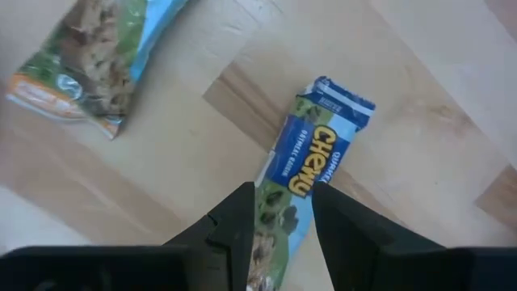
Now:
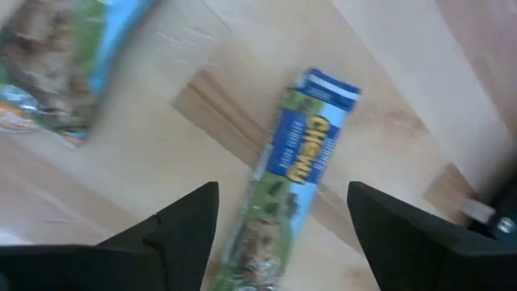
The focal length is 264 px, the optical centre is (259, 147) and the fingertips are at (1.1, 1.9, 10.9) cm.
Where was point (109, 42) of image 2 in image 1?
[148, 33]
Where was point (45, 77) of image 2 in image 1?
[92, 66]
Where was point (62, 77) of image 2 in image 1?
[106, 66]
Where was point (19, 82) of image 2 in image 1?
[71, 71]
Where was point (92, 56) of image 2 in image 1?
[133, 46]
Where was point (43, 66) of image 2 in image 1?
[91, 56]
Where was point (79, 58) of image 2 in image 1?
[121, 48]
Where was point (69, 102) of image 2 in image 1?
[111, 90]
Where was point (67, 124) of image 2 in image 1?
[107, 111]
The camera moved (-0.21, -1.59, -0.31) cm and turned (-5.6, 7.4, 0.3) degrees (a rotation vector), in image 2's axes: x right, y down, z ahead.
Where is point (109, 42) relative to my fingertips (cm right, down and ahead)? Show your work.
In image 1: (148, 33)
Lens distortion: small
With the camera's turn undone = (148, 33) rotated by (5.6, -7.4, -0.3) degrees = (97, -8)
Parallax in y = -8 - 42 = -50 px
Pixels from centre = -8 - 147 = -155 px
Depth = (focal length × move down - pixels from centre × move ahead) / parallax = (264 × (-1.59) - (-155) × (-0.31)) / (-50) = (-419.76 - 48.05) / (-50) = -467.81 / (-50) = 9.4 cm
Right of the camera = (x - centre x) × depth / focal length = (109 - 259) × 9.4 / 264 = -5.3 cm
Down from the camera = (y - centre y) × depth / focal length = (42 - 147) × 9.4 / 264 = -3.7 cm
From the fingertips = (right, down, depth) - fingertips = (-5.3, -3.7, 9.4) - (1.1, 1.9, 10.9) = (-6.4, -5.6, -1.5) cm
If I closed now, would that point be between the fingertips? no
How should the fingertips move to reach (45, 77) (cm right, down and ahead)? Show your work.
In image 1: (92, 66)
Lens distortion: small
With the camera's turn undone = (92, 66) rotated by (5.6, -7.4, -0.3) degrees = (31, 28)
Parallax in y = 28 - 77 = -49 px
Pixels from centre = 28 - 147 = -119 px
Depth = (focal length × move down - pixels from centre × move ahead) / parallax = (264 × (-1.59) - (-119) × (-0.31)) / (-49) = (-419.76 - 36.89) / (-49) = -456.65 / (-49) = 9.3 cm
Right of the camera = (x - centre x) × depth / focal length = (45 - 259) × 9.3 / 264 = -7.5 cm
Down from the camera = (y - centre y) × depth / focal length = (77 - 147) × 9.3 / 264 = -2.5 cm
From the fingertips = (right, down, depth) - fingertips = (-7.5, -2.5, 9.3) - (1.1, 1.9, 10.9) = (-8.6, -4.4, -1.6) cm
If I closed now, would that point be between the fingertips? no
